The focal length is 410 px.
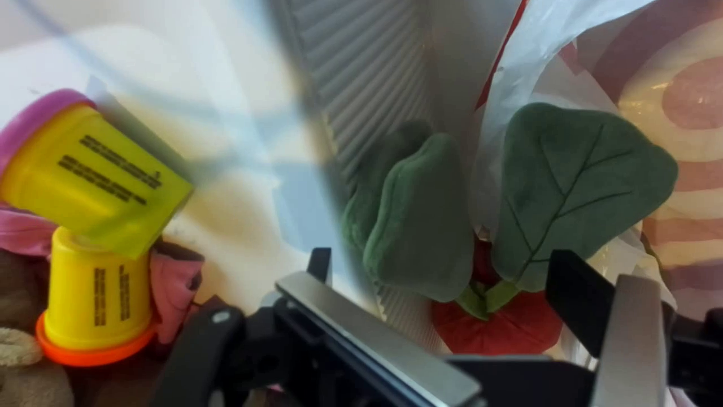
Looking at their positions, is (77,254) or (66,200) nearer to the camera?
(66,200)

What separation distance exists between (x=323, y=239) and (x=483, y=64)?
16.7 centimetres

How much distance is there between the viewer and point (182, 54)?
0.141 metres

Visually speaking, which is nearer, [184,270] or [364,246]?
[364,246]

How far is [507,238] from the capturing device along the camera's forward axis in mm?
172

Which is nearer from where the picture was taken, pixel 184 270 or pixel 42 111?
pixel 42 111

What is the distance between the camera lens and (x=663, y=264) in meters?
0.297

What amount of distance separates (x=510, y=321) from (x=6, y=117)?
0.856 feet

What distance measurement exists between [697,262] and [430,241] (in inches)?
9.53

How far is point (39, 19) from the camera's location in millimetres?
155

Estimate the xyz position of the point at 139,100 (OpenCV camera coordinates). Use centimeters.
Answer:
(-8.7, -4.1, 16.1)

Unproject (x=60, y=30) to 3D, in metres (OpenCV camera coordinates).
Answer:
(-0.113, -0.066, 0.155)

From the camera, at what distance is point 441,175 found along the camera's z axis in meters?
0.159

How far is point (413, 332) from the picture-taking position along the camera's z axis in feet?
0.726

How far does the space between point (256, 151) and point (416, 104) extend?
0.109 meters

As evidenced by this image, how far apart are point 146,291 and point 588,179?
205 mm

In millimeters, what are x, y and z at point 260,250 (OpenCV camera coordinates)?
(-46, 20, 187)

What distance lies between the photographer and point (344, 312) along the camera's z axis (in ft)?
0.329

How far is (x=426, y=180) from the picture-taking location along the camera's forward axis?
0.153 meters

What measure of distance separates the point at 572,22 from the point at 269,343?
160mm

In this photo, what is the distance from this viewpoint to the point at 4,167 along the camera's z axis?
134 millimetres
